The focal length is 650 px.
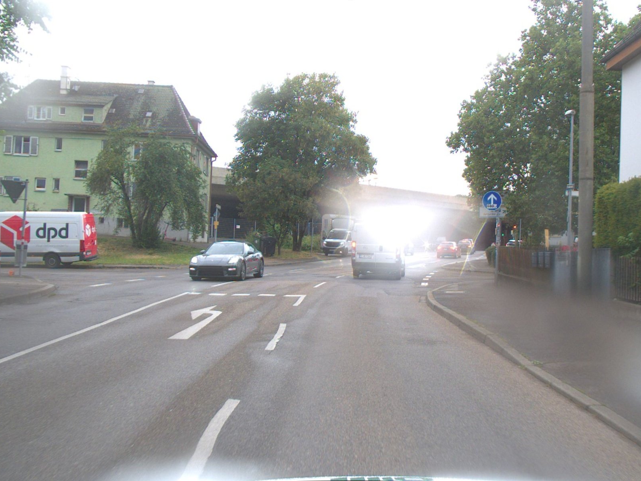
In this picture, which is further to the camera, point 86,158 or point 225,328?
point 86,158

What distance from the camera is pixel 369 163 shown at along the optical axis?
54.9 metres

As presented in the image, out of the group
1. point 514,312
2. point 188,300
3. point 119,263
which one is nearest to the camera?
point 514,312

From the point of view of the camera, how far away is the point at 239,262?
24314 millimetres

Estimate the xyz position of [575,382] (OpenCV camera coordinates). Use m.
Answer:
(2.84, 1.50, 7.08)

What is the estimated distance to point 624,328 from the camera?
409 inches

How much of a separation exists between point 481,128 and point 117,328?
106 feet

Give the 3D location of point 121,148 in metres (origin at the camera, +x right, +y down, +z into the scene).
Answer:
(-12.40, -5.51, 40.98)

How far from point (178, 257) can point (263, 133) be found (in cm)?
1570

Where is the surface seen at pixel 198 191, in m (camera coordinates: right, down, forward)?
(-8.13, -3.12, 43.41)

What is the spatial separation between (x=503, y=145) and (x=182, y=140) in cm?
2343

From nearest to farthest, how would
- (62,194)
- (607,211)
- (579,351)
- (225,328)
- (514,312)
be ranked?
(579,351)
(225,328)
(607,211)
(514,312)
(62,194)

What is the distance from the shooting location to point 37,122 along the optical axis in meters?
49.2

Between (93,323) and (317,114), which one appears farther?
(317,114)

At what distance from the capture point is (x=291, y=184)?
4778 cm

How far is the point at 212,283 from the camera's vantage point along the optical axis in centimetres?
2375

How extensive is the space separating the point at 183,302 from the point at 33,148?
37.6 m

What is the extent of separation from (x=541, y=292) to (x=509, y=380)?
971 cm

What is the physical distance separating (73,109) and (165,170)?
45.0 ft

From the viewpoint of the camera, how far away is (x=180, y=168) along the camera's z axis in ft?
142

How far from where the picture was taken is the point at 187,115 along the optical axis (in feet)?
175

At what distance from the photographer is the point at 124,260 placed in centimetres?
3823

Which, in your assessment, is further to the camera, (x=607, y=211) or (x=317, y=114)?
(x=317, y=114)
